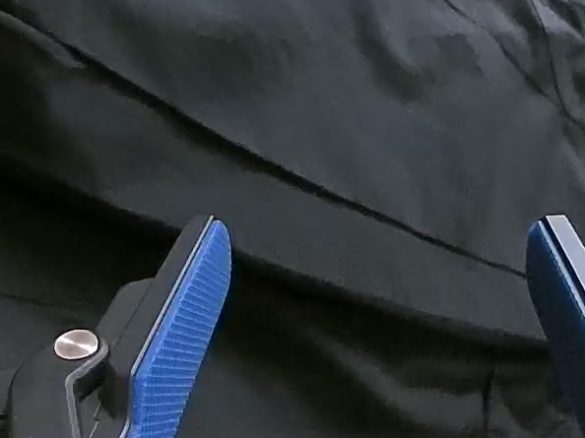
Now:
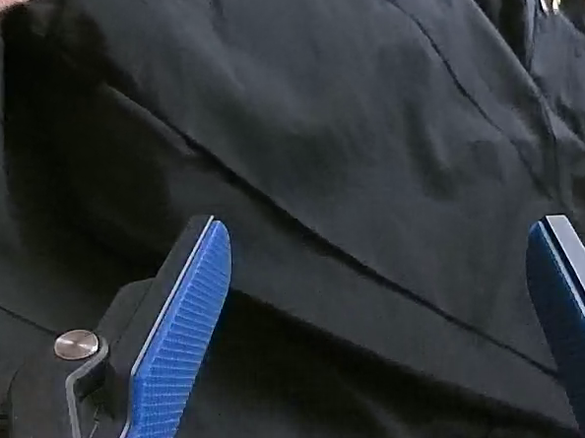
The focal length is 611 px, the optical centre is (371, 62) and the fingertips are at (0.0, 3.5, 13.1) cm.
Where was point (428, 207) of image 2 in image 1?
[391, 112]
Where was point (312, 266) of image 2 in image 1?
[243, 187]
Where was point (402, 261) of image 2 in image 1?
[361, 177]
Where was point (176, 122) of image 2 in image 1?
[58, 32]
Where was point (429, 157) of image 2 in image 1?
[386, 55]
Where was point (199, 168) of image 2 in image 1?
[88, 80]
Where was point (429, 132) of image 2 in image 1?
[383, 26]
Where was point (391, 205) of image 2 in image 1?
[341, 113]
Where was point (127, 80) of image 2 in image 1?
out of view
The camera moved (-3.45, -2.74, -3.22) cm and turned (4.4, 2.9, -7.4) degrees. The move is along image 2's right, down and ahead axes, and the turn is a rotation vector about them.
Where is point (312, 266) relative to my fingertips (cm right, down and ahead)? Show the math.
Same point in image 1: (243, 187)
Lens distortion: small
Corrected for the turn = (243, 187) rotated by (-4.4, -2.9, 7.4) degrees = (189, 218)
Parallax in x = 189 - 312 = -123 px
Pixels from centre = 189 - 371 = -182 px
Depth = (focal length · move right - pixels from centre · move ahead) / parallax = (611 · (-3.45) - (-182) · (-3.22)) / (-123) = (-2107.95 - 586.04) / (-123) = -2693.99 / (-123) = 21.9 cm
Right of the camera ≈ -2.2 cm
Down from the camera ≈ 7.7 cm
From the fingertips = (right, down, depth) - fingertips = (-2.2, 7.7, 21.9) - (0.0, 3.5, 13.1) = (-2.2, 4.2, 8.8) cm
Would closing now pinch that exact spot? no
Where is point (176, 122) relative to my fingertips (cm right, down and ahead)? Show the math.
Same point in image 1: (58, 32)
Lens distortion: too large to triangulate
Depth by eye ≈ 18.9 cm
Right of the camera ≈ -6.3 cm
Down from the camera ≈ 1.9 cm
From the fingertips = (right, down, depth) - fingertips = (-6.3, 1.9, 18.9) - (0.0, 3.5, 13.1) = (-6.3, -1.6, 5.8) cm
Would closing now pinch that exact spot? no
